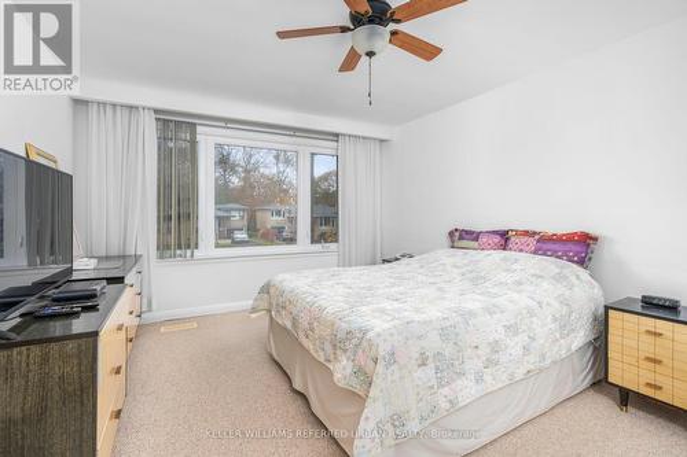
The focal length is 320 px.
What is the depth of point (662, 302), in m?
2.021
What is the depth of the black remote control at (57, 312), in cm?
140.1
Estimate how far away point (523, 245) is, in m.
2.871
